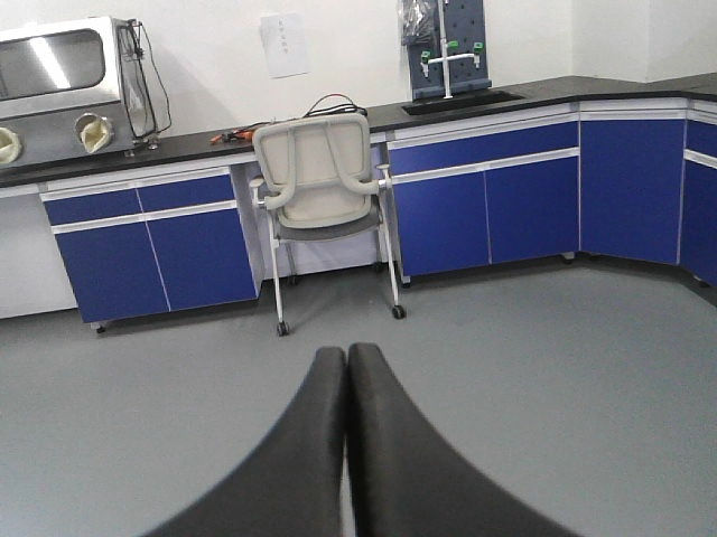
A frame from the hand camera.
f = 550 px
I'm checking: pixel (31, 246) further than 2 m from the camera?
Yes
Between pixel (696, 207) and pixel (711, 479), which is at greater depth?
Pixel (696, 207)
Measure the straight-line distance from pixel (356, 96) to pixel (696, 207). A rough figure will do.
~1.6 m
Pixel (196, 401) and pixel (356, 96): which is further from the camera?
Pixel (356, 96)
depth of pixel (416, 114)
A rough figure will do.
~2.4 m
Estimate how far pixel (672, 347) lies from pixel (31, 246) in the physical scene. A rough figure will do.
~2.7 m
